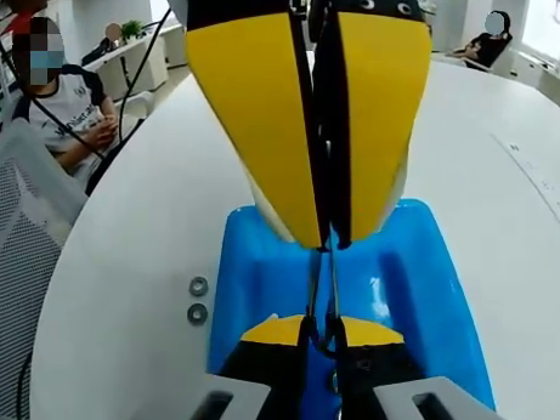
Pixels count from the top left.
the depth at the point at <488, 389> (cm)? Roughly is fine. Maybe 6 cm.
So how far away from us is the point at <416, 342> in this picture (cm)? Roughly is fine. The point at <416, 342> sits about 13 cm away.
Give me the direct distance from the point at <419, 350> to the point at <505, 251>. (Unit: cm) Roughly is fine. Around 13 cm, point to point.
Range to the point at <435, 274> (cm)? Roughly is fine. The point at <435, 274> sits about 12 cm away.
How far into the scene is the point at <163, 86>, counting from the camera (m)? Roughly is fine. The depth is 2.93 m.
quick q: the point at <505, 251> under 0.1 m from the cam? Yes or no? no
